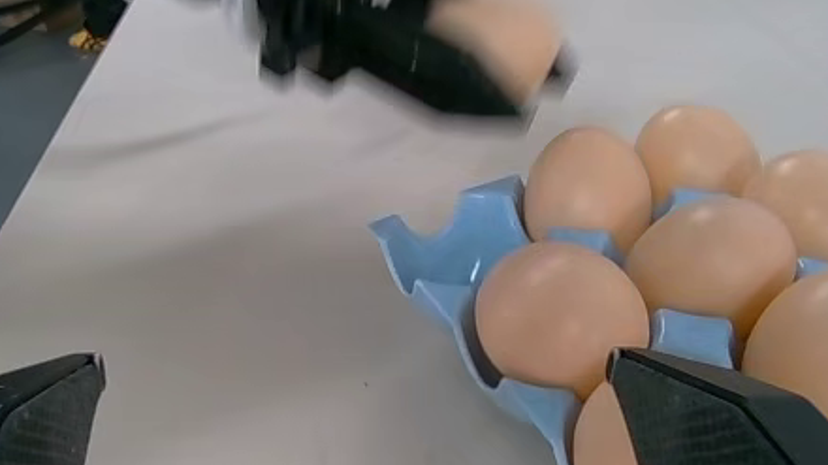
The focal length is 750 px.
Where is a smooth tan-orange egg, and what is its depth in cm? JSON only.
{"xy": [556, 305], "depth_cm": 18.6}
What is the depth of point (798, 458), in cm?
6.8
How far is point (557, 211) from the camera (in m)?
0.235
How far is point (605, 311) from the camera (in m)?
0.183
